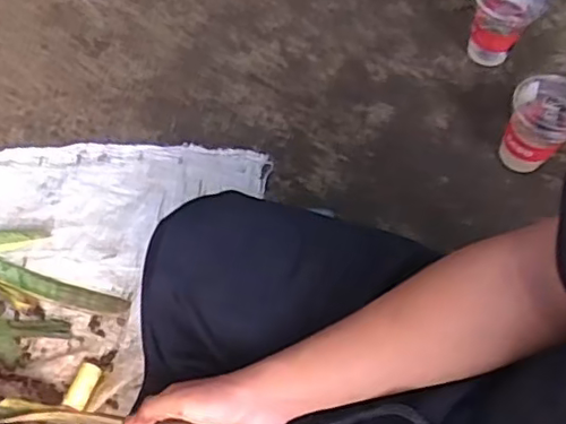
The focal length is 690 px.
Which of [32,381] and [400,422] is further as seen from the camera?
[32,381]

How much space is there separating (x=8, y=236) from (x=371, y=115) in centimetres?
52.3

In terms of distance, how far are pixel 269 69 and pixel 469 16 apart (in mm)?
338

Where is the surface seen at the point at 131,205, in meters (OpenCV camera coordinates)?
(-0.198, -0.009, 0.893)

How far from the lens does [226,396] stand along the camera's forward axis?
542mm

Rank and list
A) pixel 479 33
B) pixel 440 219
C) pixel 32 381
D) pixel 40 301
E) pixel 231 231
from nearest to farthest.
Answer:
pixel 231 231
pixel 32 381
pixel 40 301
pixel 440 219
pixel 479 33

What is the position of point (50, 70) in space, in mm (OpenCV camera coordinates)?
(-341, -207, 1003)

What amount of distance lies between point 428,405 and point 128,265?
1.473 feet

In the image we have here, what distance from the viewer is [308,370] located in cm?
53.6

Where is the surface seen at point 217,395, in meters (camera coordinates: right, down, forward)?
(-0.052, 0.147, 0.542)

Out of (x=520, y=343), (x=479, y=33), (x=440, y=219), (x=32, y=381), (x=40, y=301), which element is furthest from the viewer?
(x=479, y=33)

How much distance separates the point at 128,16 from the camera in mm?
1059

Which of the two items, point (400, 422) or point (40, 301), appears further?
point (40, 301)

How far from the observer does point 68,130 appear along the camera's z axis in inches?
37.43

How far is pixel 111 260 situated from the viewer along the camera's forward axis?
2.791 ft

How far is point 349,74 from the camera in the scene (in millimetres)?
1029

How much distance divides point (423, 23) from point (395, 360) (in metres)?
0.73

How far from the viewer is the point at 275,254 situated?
0.62 meters

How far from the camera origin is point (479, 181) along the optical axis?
0.93m

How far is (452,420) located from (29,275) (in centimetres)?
54.9

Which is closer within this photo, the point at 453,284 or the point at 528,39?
the point at 453,284

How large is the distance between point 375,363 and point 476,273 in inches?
4.06

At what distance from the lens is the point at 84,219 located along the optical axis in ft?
2.90
